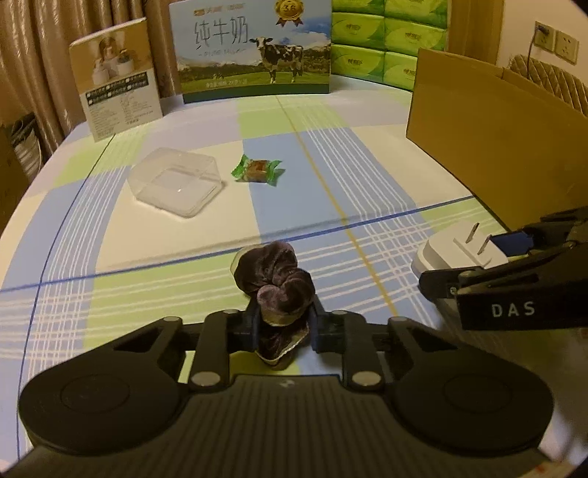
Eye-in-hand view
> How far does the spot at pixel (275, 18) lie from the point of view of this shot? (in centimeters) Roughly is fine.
35 centimeters
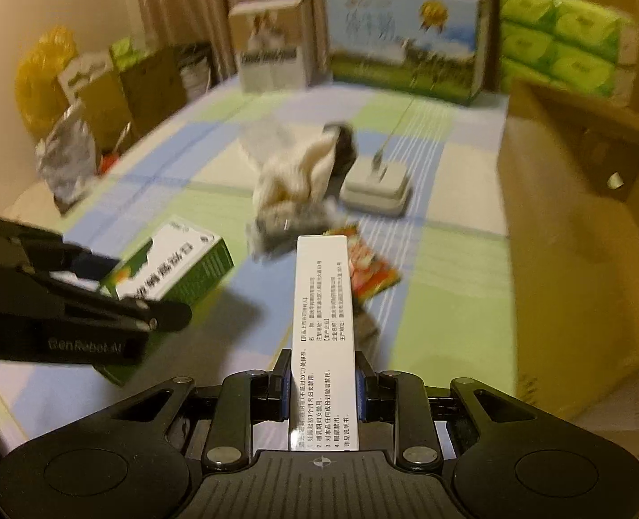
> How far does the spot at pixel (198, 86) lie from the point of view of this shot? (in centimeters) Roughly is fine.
137 centimeters
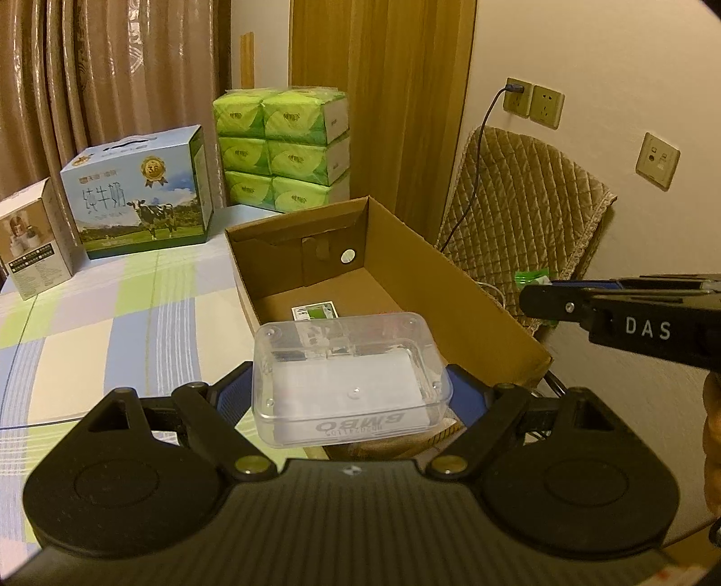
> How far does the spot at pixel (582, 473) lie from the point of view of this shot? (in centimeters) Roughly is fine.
5 centimeters
